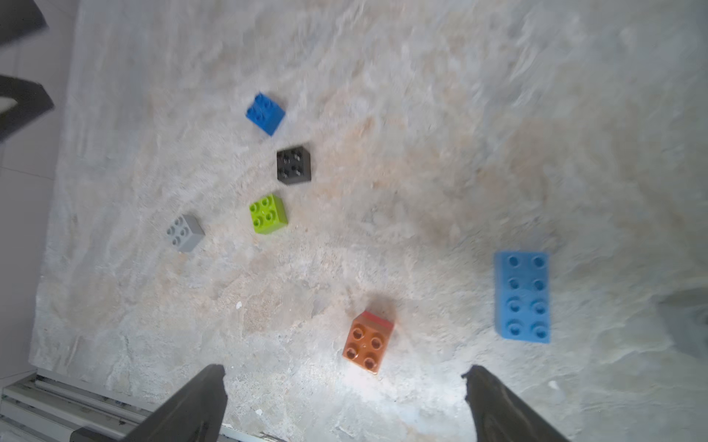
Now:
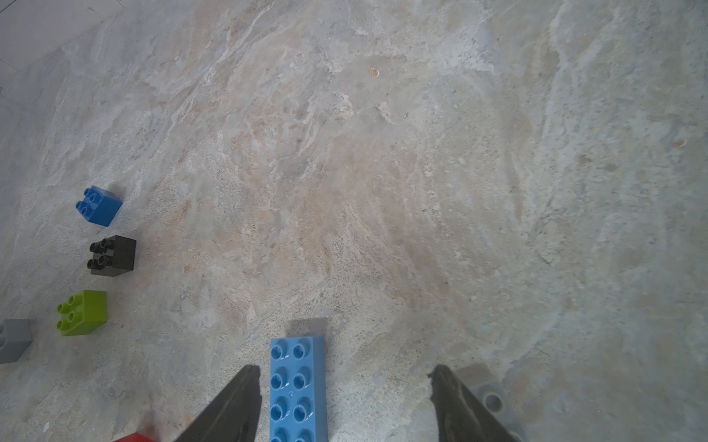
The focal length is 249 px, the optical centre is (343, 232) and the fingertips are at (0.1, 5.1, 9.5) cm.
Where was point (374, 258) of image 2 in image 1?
[600, 191]
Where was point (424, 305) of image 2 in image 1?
[653, 236]
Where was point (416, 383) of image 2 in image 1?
[635, 298]
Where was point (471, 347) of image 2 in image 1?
[696, 274]
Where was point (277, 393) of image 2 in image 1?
[512, 293]
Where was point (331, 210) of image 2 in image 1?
[550, 141]
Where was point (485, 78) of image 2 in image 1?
out of view
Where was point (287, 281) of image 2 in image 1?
[496, 205]
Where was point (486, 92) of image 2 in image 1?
out of view
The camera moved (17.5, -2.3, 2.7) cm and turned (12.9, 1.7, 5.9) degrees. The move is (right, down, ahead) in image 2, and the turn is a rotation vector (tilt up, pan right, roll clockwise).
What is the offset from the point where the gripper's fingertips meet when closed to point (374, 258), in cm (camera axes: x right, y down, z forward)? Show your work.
Match in image 1: (600, 191)
Lens distortion: small
Without the rotation = (600, 191) rotated by (-12.9, -1.7, -5.9) degrees = (577, 223)
Parallax in x = 577 - 374 = 203 px
Pixels from centre = 577 - 343 = 234 px
Depth = (focal length * move right - pixels from centre * move ahead) / parallax = (249 * 17.5 - 234 * 2.7) / 203 = (4357.5 - 631.8) / 203 = 3725.7 / 203 = 18.4 cm
Right of the camera = (x - centre x) * depth / focal length = (374 - 343) * 18.4 / 249 = 2.3 cm
Down from the camera = (y - centre y) * depth / focal length = (258 - 232) * 18.4 / 249 = 1.9 cm
Offset = (right, down, depth) - fingertips = (2.3, 1.9, 18.4) - (0.1, 5.1, 9.5) = (2.2, -3.2, 8.9) cm
Between the fingers? no
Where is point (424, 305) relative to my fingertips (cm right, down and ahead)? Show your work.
Match in image 1: (653, 236)
Lens distortion: small
Without the rotation = (653, 236) rotated by (-12.9, -1.7, -5.9) degrees = (641, 261)
Parallax in x = 641 - 424 = 217 px
Pixels from centre = 641 - 343 = 298 px
Depth = (focal length * move right - pixels from centre * move ahead) / parallax = (249 * 17.5 - 298 * 2.7) / 217 = (4357.5 - 804.6) / 217 = 3552.9 / 217 = 16.4 cm
Right of the camera ~ 5.4 cm
Down from the camera ~ 4.5 cm
Offset = (right, down, depth) - fingertips = (5.4, 4.5, 16.4) - (0.1, 5.1, 9.5) = (5.3, -0.6, 6.9) cm
Between the fingers? no
